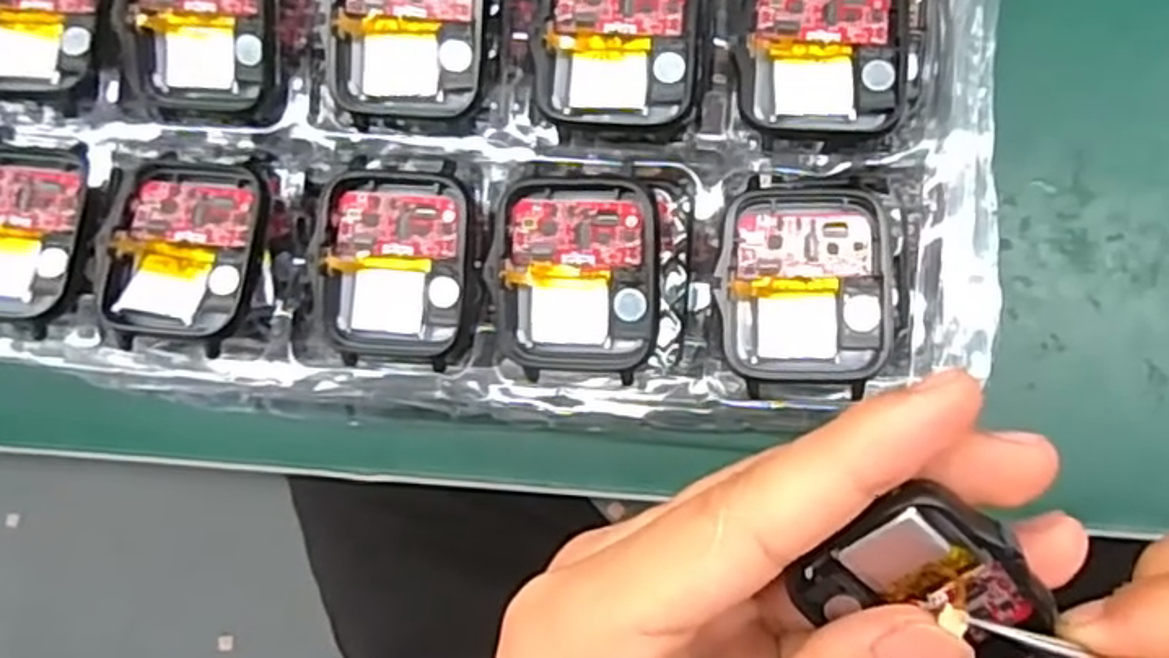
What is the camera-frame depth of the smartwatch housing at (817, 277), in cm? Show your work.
Edges: (806, 192), (806, 384)
Actual span across the view ≈ 4.3 cm
Span in pixels = 384 − 192 = 192 px
Focal length ≈ 940 px
Distance from the camera = focal length × actual span / span in pixels = 940 × 4.3 / 192 = 21.1 cm
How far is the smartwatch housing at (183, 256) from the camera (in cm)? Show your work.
Edges: (180, 169), (180, 343)
Actual span across the view ≈ 4.3 cm
Span in pixels = 343 − 169 = 174 px
Distance from the camera = focal length × actual span / span in pixels = 940 × 4.3 / 174 = 23.2 cm
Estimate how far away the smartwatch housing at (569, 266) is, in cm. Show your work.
Edges: (578, 184), (578, 372)
Actual span across the view ≈ 4.3 cm
Span in pixels = 372 − 184 = 188 px
Distance from the camera = focal length × actual span / span in pixels = 940 × 4.3 / 188 = 21.5 cm
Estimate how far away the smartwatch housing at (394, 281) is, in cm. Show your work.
Edges: (394, 179), (395, 360)
Actual span across the view ≈ 4.3 cm
Span in pixels = √((395 − 394)² + (360 − 179)²) = 181 px
Distance from the camera = focal length × actual span / span in pixels = 940 × 4.3 / 181 = 22.3 cm
